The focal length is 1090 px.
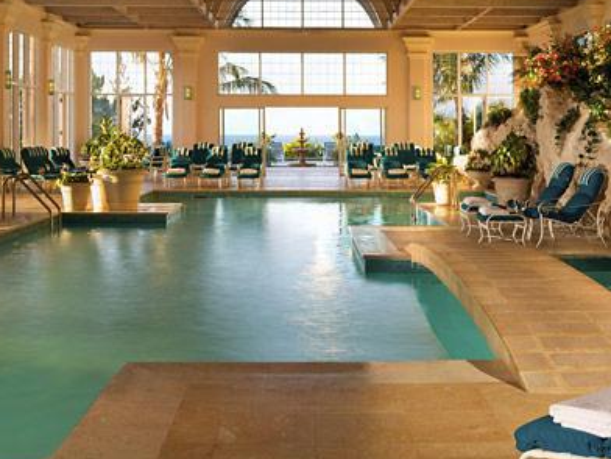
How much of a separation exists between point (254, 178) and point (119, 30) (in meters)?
6.41

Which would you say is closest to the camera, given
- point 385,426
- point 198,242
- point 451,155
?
point 385,426

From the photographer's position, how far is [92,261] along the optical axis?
10.7 meters

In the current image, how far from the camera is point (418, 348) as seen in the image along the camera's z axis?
668 centimetres

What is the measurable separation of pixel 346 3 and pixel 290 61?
104 inches

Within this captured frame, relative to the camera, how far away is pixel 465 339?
22.8ft

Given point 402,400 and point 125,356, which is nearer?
point 402,400

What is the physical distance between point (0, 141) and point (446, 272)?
46.0ft

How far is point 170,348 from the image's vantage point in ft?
21.9

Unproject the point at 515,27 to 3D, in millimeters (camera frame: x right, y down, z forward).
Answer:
(4932, -4742, 25650)

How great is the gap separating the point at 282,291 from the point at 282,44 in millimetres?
19901

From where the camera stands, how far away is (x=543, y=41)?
24737 mm

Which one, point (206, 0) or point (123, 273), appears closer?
point (123, 273)

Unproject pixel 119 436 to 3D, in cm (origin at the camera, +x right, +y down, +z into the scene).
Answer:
(-67, 75, 393)

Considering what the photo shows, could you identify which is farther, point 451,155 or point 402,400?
point 451,155

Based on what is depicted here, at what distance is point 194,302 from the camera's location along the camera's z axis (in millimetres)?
8351

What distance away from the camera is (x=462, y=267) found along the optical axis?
7.81 meters

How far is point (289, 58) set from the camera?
93.1ft

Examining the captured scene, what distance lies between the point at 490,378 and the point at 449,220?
8.24m

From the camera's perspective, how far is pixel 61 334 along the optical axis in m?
7.00

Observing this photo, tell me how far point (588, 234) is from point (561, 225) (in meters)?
0.84

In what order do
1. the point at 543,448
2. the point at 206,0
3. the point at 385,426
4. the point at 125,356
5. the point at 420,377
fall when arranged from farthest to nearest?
the point at 206,0 → the point at 125,356 → the point at 420,377 → the point at 385,426 → the point at 543,448

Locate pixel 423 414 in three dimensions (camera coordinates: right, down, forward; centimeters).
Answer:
(46, 72, 420)
